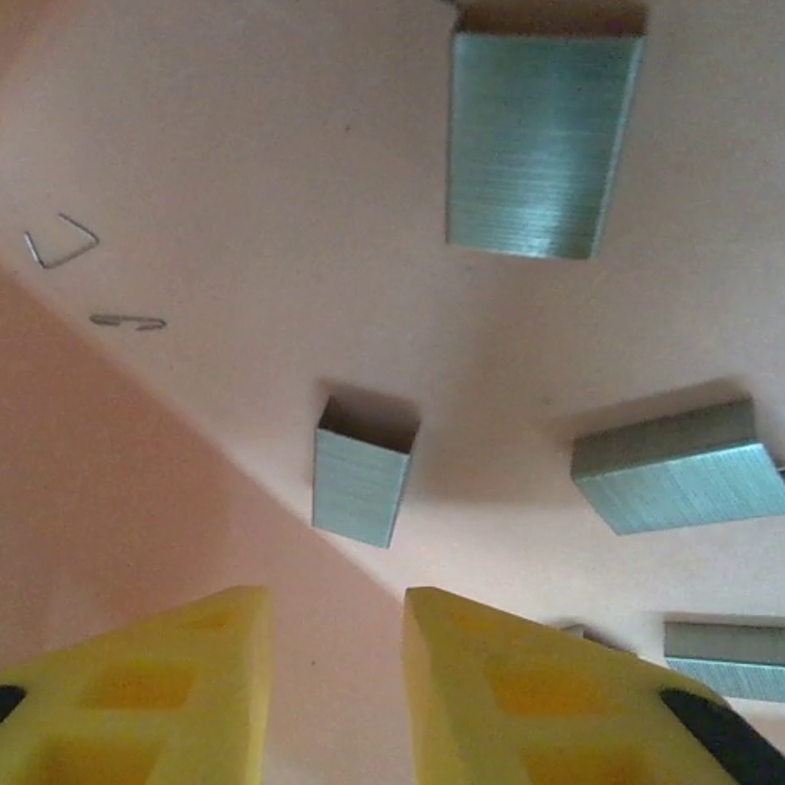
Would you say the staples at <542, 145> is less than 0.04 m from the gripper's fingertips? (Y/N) N
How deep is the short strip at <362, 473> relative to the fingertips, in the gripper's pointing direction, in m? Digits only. 0.010
